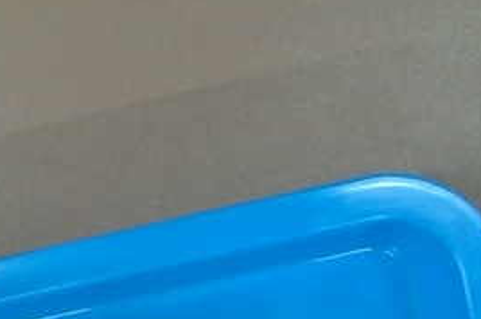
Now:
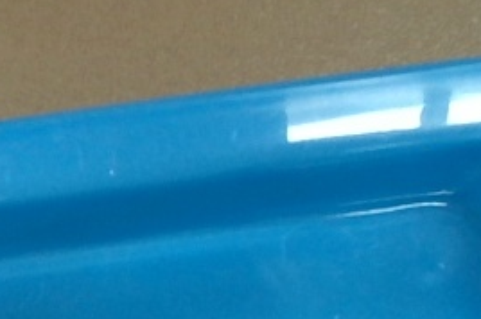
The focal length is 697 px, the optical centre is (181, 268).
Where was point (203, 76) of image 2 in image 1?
[220, 180]
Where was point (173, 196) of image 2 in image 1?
[206, 261]
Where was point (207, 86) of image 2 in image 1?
[222, 186]
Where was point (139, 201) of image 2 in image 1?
[187, 265]
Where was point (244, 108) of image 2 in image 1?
[241, 214]
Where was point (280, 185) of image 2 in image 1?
[267, 250]
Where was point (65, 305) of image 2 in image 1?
out of view
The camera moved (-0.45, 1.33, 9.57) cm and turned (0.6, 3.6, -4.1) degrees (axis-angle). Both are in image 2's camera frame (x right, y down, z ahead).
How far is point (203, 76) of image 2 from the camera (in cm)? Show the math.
Match in image 1: (220, 180)
Lens distortion: small
Without the rotation = (220, 180) rotated by (-0.6, -3.6, 4.1) degrees = (182, 189)
Shift in y = 189 − 76 = 113 px
Pixels from centre = 189 − 268 = -79 px
Depth = (focal length × move down − pixels from centre × move ahead) ÷ shift = (697 × 1.33 − (-79) × 9.57) ÷ 113 = (927.01 − (-756.03)) ÷ 113 = 1683.04 ÷ 113 = 14.9 cm
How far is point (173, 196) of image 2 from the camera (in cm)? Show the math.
Match in image 1: (206, 261)
Lens distortion: small
Without the rotation = (206, 261) rotated by (-0.6, -3.6, 4.1) degrees = (162, 269)
Shift in y = 269 − 196 = 73 px
Pixels from centre = 269 − 268 = 1 px
Depth = (focal length × move down − pixels from centre × move ahead) ÷ shift = (697 × 1.33 − 1 × 9.57) ÷ 73 = (927.01 − 9.57) ÷ 73 = 917.44 ÷ 73 = 12.6 cm
